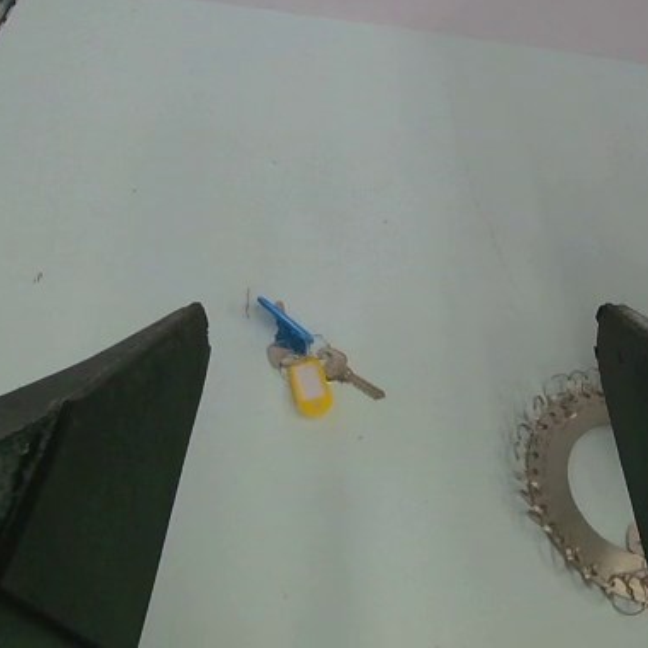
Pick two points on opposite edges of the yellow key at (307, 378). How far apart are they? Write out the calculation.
Physical size ≈ 4.1 cm
Opposite edges: (301, 358), (320, 415)
Apparent size = √((320 − 301)² + (415 − 358)²) = 60 px
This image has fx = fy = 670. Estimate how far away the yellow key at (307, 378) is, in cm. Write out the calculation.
Depth = focal length × physical size ÷ apparent size = 670 × 4.1 ÷ 60 = 45.8 cm
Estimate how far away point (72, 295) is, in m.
0.453
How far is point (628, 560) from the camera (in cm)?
40.4
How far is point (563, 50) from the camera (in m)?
0.784
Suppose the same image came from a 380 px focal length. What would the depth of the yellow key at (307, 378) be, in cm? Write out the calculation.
Depth = focal length × physical size ÷ apparent size = 380 × 4.1 ÷ 60 = 26.0 cm
